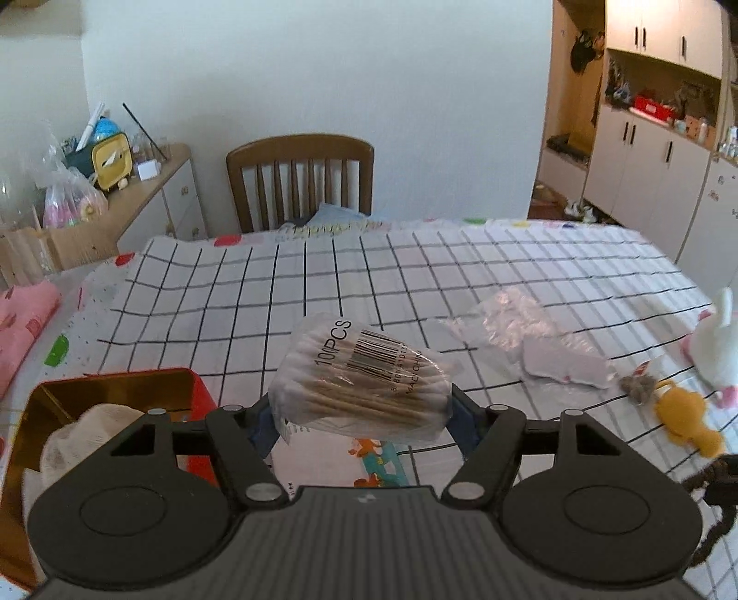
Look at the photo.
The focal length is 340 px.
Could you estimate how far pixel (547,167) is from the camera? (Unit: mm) 2567mm
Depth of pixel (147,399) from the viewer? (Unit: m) 0.233m
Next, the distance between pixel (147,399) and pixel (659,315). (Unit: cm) 60.2cm
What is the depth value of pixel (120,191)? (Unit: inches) 26.6in
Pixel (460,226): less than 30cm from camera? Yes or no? no
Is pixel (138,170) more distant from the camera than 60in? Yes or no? no
